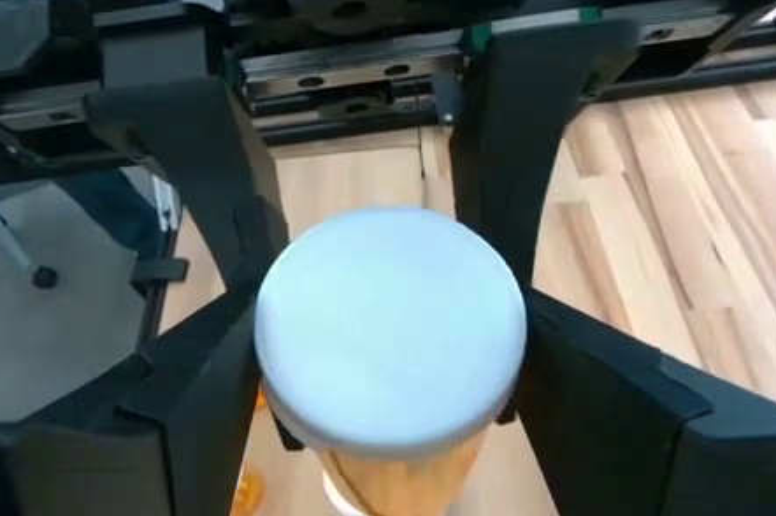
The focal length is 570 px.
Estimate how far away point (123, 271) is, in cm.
164.7
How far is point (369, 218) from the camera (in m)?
0.105
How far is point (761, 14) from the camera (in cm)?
12.3
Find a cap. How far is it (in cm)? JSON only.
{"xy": [285, 369], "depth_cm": 8.8}
